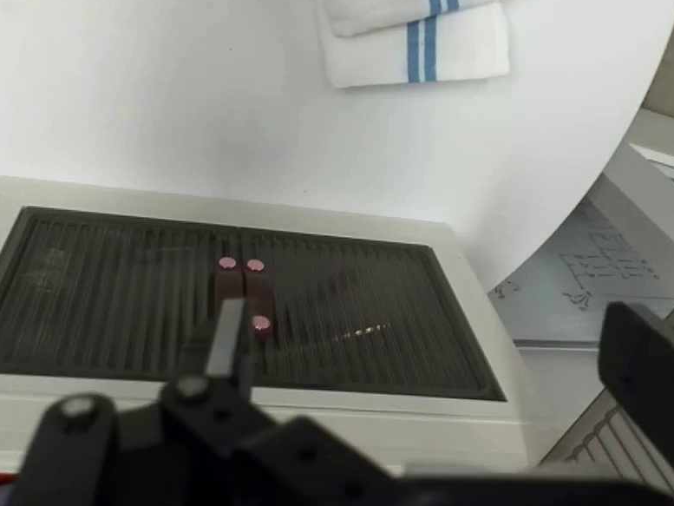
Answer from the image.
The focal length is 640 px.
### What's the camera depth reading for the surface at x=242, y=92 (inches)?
I'd say 22.4 inches.

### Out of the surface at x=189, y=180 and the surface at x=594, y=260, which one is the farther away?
Looks like the surface at x=594, y=260.

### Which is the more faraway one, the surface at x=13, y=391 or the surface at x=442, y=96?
The surface at x=442, y=96 is farther.

